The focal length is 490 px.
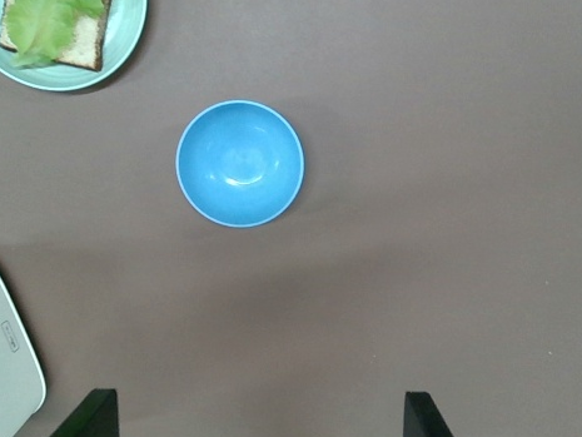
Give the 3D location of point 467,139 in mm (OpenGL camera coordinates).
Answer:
(207, 92, -566)

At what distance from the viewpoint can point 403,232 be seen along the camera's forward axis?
59.0 cm

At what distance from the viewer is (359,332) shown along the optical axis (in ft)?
2.028

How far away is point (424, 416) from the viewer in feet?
0.428

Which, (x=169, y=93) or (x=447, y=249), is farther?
(x=447, y=249)

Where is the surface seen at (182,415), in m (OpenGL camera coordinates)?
(-0.144, -0.260, -0.641)

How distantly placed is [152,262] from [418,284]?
331 mm

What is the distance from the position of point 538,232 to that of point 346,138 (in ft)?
0.874

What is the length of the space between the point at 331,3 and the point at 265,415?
1.693 feet

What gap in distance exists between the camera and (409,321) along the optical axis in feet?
2.019

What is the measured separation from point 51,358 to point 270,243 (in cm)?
32.1

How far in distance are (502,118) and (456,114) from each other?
0.055 meters

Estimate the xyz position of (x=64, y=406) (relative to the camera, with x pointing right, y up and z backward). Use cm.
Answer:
(-29.9, -24.7, -63.7)

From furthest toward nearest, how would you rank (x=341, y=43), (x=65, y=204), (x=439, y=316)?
(x=439, y=316) > (x=65, y=204) > (x=341, y=43)

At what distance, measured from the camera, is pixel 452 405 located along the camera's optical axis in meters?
0.644

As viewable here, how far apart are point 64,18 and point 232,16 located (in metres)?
0.175

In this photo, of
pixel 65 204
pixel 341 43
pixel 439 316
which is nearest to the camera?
pixel 341 43

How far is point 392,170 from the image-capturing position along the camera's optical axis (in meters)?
0.573

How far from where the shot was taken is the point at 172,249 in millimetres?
591

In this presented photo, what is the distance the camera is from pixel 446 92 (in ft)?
1.816

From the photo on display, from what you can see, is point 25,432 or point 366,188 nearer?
point 366,188

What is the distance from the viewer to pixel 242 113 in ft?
1.737

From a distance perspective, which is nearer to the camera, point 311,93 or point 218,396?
point 311,93
